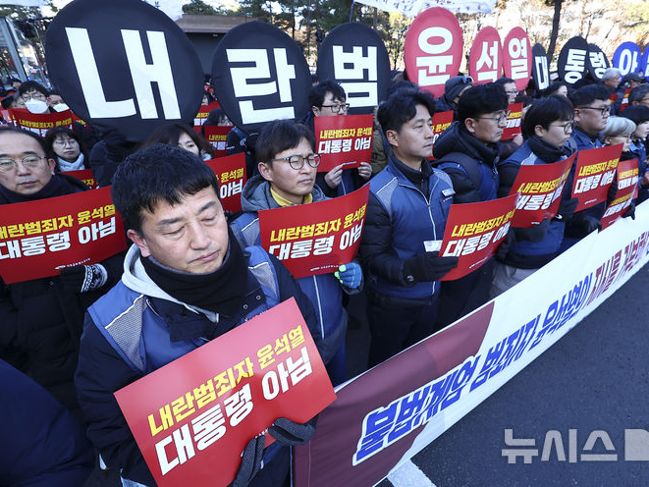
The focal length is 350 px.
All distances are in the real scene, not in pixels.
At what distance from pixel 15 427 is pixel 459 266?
6.67 ft

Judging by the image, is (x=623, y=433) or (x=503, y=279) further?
(x=503, y=279)

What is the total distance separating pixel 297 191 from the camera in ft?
6.06

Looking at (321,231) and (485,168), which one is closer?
(321,231)

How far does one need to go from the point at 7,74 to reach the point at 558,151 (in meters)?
41.5

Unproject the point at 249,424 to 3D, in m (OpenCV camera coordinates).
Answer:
(-0.24, 0.59, 1.13)

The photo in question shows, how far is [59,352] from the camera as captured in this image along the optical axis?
1.96 meters

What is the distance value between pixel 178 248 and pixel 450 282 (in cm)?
212

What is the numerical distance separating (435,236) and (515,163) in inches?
40.4

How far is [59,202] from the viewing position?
5.46 ft

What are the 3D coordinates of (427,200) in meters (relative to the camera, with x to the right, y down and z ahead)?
(0.62, -0.26, 2.11)

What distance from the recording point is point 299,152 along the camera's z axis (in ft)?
6.00

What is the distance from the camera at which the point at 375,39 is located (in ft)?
11.7

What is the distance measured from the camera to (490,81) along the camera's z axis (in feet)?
16.9

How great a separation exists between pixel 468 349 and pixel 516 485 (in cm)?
91

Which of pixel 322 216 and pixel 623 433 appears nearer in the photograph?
pixel 322 216

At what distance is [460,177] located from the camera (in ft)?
7.71

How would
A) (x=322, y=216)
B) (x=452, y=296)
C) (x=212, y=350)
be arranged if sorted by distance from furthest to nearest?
1. (x=452, y=296)
2. (x=322, y=216)
3. (x=212, y=350)

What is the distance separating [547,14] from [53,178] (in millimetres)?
49107

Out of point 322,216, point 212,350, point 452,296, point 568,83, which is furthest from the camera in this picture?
point 568,83

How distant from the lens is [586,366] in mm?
2863

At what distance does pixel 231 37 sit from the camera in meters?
2.52

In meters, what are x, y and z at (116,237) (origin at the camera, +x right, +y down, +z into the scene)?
(-1.18, -0.04, 1.96)
